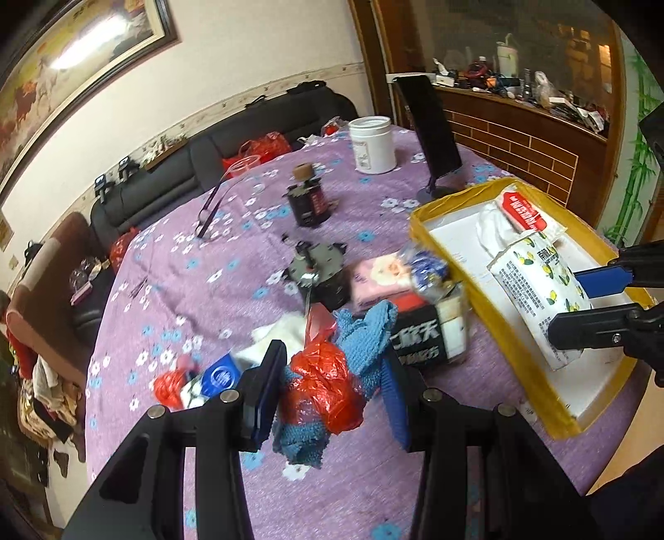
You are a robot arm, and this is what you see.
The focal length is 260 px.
**Question:** Work out how much farther the dark bottle at pixel (309, 204) lies from the camera than the pink pack at pixel (378, 278) does. No need to be exact.
**Answer:** 101 millimetres, approximately.

**Question:** Work out how far the stand at pixel (432, 125) is from the camera's viewpoint. No need to be exact.
**Answer:** Roughly 303 millimetres from the viewpoint.

**Question:** Where along the depth axis is the box at pixel (440, 249), counting from the camera? No need to be exact.
**Answer:** The camera is 256 millimetres from the box at pixel (440, 249).

**Question:** Tell me how far it is between the crumpled red plastic bag at pixel (328, 386) and the blue-white pack at pixel (216, 378). No need to be exact.
**Answer:** It's about 162 millimetres.

**Question:** The black carton at pixel (423, 337) is how far from the camera? No need to be exact.
**Answer:** Looks like 180 millimetres.

**Question:** Determine whether the crumpled red plastic bag at pixel (328, 386) or the blue-white pack at pixel (216, 378) is closer to the camera.
**Answer:** The crumpled red plastic bag is nearer.

